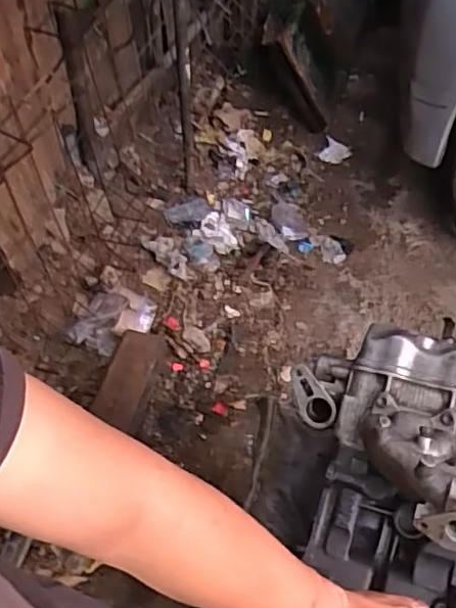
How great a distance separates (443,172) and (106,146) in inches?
36.25

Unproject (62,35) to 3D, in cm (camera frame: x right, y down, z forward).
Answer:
(-31.7, -52.2, 130.0)

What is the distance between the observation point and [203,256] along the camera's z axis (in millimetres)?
1810

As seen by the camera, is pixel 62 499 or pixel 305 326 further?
pixel 305 326

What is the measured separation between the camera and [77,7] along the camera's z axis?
4.298 ft

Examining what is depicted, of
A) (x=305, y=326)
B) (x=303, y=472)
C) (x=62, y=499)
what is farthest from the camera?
(x=305, y=326)

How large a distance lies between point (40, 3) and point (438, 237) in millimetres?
1274

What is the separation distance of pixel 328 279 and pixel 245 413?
1.658 ft

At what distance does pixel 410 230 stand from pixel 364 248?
0.17m

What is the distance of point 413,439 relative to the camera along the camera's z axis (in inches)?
24.13

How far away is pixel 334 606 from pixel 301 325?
4.046 ft

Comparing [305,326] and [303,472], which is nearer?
[303,472]

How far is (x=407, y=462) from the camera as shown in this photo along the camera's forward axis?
593 millimetres

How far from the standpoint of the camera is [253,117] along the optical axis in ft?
7.08

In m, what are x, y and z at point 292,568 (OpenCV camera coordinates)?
(0.054, 0.217, 0.489)

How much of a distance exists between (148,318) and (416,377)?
3.437 ft

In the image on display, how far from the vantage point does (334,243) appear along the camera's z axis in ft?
6.20

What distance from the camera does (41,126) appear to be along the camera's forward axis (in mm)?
1314

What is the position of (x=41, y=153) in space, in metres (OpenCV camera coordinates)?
(-0.381, -0.305, 1.360)

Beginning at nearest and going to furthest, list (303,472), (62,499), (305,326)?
(62,499)
(303,472)
(305,326)

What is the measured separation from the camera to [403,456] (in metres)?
0.60

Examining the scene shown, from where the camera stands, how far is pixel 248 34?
2.14 m
